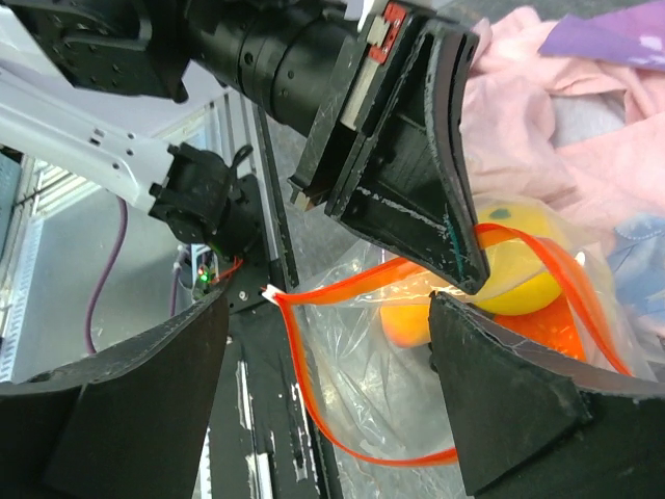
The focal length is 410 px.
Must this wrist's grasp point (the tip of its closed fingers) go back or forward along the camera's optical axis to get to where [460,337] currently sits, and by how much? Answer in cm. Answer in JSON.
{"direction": "back", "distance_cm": 3.9}

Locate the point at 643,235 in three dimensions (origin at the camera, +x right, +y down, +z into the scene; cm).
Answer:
(24.3, -1.2, 31.3)

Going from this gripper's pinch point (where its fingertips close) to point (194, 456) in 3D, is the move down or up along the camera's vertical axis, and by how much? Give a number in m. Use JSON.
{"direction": "down", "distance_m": 0.040}

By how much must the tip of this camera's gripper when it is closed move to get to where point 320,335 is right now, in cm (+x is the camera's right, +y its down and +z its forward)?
(-1.0, 7.1, 27.6)

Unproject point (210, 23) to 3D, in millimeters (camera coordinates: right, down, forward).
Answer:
(-60, -112, 198)

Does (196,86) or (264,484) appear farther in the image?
(196,86)

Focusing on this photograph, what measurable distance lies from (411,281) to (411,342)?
106 mm

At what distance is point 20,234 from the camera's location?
778 millimetres

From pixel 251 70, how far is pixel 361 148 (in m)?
0.07

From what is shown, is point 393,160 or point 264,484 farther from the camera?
point 264,484

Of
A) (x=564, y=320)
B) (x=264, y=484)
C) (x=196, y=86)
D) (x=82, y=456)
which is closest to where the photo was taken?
(x=82, y=456)

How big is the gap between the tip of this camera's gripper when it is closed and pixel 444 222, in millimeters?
76

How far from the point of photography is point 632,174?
35.1 cm

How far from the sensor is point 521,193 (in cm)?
33.7

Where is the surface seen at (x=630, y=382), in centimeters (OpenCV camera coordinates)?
(5.1, 2.3, 6.9)

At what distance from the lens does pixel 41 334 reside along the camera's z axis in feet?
2.03

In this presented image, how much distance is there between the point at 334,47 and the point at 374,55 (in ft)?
0.11

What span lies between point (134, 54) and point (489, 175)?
270 millimetres

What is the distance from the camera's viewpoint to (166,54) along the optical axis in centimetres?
20.9

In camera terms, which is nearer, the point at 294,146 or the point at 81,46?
the point at 81,46

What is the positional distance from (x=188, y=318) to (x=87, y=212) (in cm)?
72.1

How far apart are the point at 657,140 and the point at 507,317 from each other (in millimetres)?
214

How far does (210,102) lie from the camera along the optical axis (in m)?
0.70

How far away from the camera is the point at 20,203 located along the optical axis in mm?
834

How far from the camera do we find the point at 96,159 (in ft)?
1.20

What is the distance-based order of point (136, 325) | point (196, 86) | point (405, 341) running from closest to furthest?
point (405, 341) → point (136, 325) → point (196, 86)

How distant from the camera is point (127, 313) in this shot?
56.3 centimetres
